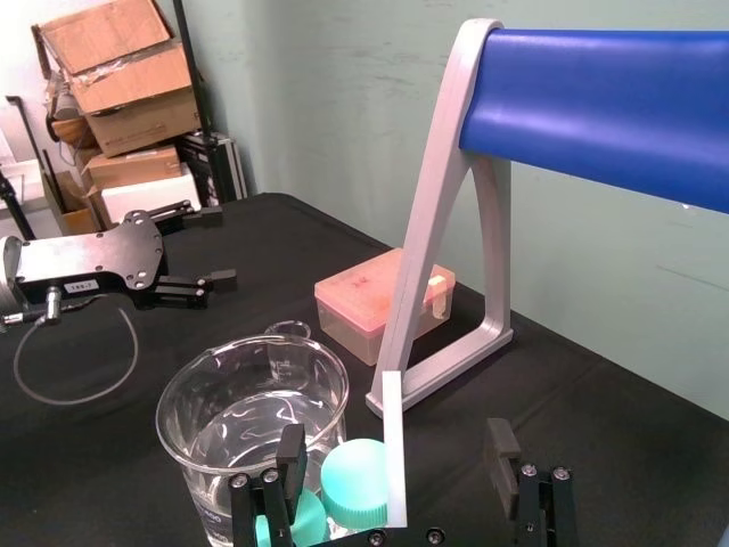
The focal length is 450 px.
The point at <284, 231> lies at roughly 67 cm from the camera.
The depth of the point at <70, 197> is 219 cm.
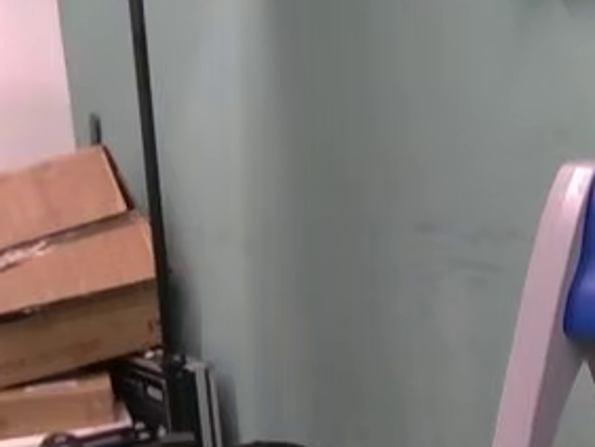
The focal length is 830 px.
The point at <477, 167> lies at roughly 99 cm from the camera.
The depth of the point at <536, 389> is 33 cm.
